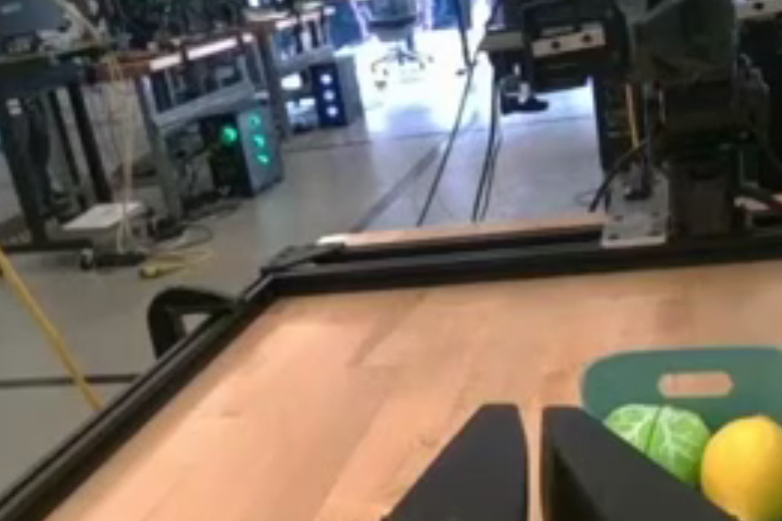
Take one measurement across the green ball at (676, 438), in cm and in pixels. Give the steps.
Actual size ≈ 4.1 cm
Edge pixels: (630, 405), (703, 457)
Size in pixels = √((703 − 630)² + (457 − 405)²) = 90 px
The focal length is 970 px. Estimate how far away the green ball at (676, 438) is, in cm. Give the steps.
Distance from the camera = focal length × actual size ÷ size in pixels = 970 × 4.1 ÷ 90 = 44.2 cm
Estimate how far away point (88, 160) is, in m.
4.98
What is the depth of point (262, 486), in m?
0.53
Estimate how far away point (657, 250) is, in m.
0.77
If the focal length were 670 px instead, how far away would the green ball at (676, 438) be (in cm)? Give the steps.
Distance from the camera = focal length × actual size ÷ size in pixels = 670 × 4.1 ÷ 90 = 30.5 cm
